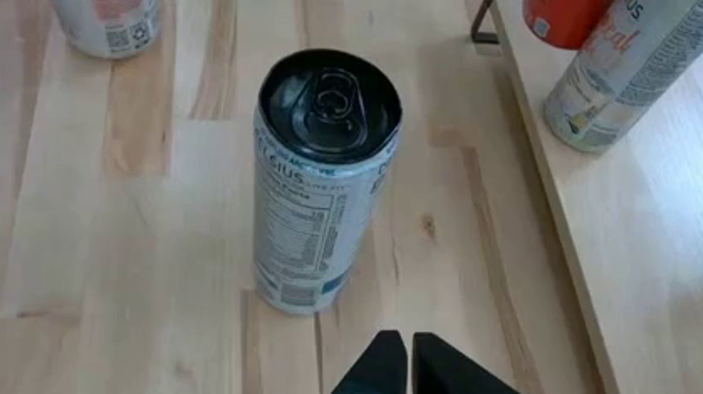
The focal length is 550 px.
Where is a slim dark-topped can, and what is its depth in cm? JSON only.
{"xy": [328, 111], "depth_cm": 20.4}
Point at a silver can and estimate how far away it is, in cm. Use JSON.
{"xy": [104, 0], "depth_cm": 34.2}
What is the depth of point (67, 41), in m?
0.387
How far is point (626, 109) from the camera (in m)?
0.328
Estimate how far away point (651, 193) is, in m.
0.367
